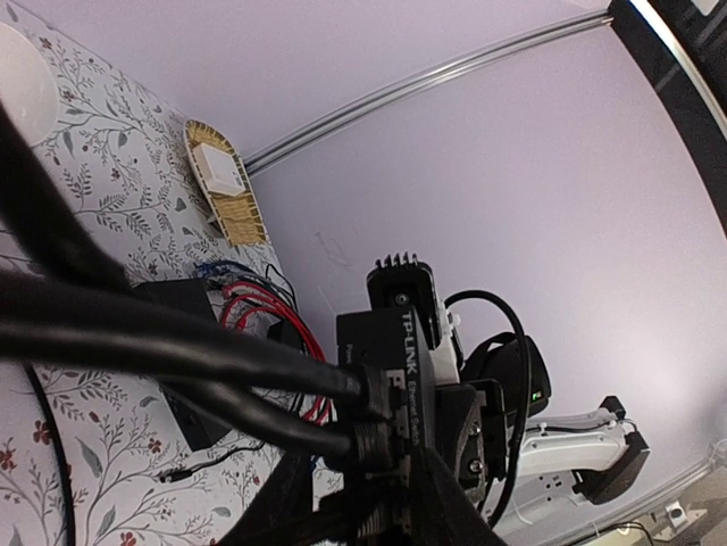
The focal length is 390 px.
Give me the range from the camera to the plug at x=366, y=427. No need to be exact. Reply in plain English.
From the viewpoint of this photo, the plug at x=366, y=427 is 82 mm away.
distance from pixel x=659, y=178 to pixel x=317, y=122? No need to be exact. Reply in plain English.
The distance from pixel x=659, y=178 to pixel x=317, y=122 is 764 mm.
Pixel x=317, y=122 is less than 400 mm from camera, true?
no
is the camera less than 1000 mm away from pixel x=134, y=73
yes
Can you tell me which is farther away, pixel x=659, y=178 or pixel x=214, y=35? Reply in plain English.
Of pixel x=659, y=178 and pixel x=214, y=35, the camera is farther from pixel x=659, y=178.
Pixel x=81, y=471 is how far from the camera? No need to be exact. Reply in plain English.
Seen from the camera, pixel x=81, y=471 lies at a depth of 190 mm.
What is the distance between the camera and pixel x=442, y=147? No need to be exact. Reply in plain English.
Pixel x=442, y=147 appears at a camera distance of 755 mm.
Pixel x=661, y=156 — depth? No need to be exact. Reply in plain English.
Relative to the camera, pixel x=661, y=156 sits at a depth of 654 mm.
